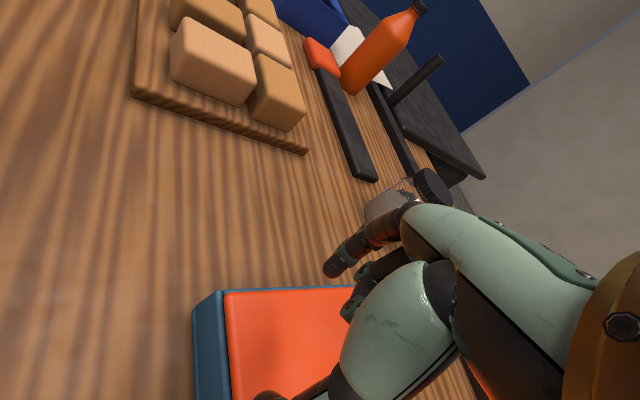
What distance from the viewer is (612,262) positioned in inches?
119.27

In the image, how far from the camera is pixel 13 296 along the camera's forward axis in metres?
0.167

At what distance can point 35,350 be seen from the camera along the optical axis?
0.162 m

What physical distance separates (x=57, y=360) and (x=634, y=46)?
16.091ft

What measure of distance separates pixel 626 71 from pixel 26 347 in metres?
4.787

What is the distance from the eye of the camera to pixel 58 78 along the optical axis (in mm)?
250

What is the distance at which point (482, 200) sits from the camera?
4.024 m

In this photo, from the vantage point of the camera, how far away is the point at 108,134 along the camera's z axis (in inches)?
9.99

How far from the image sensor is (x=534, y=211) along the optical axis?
3.580 m

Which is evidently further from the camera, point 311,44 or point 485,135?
point 485,135

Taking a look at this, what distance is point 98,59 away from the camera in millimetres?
287

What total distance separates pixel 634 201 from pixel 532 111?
4.745 ft

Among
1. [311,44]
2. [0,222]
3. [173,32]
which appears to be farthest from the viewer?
[311,44]

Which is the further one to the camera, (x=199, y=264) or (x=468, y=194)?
(x=468, y=194)

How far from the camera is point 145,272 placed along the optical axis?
0.217 metres

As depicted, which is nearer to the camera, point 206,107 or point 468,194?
point 206,107

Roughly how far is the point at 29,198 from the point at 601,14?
181.38 inches

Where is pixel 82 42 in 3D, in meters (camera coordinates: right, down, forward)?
(-0.225, -0.149, 0.285)

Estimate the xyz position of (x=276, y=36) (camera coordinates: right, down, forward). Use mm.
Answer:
(-62, -233, 428)

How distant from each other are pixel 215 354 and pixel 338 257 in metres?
0.099

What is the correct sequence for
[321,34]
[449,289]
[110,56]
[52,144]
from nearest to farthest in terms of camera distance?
[449,289] < [52,144] < [110,56] < [321,34]

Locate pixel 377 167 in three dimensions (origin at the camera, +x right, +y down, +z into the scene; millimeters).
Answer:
(112, -64, 587)

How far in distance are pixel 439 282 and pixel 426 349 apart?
1.6cm
